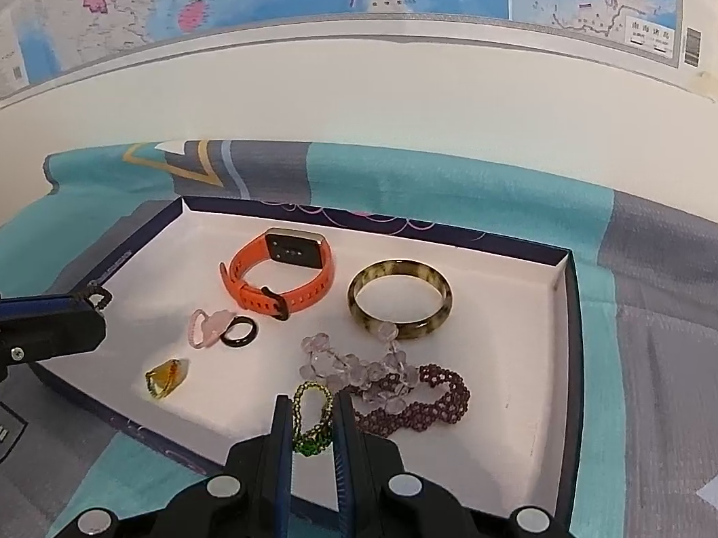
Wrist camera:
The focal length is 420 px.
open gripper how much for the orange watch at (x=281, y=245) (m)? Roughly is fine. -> 0.07 m
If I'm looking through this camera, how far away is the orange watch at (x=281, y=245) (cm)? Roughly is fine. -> 28 cm
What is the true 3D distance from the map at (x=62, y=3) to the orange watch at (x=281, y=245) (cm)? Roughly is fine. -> 45 cm
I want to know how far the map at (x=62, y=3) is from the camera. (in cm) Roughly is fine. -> 35 cm
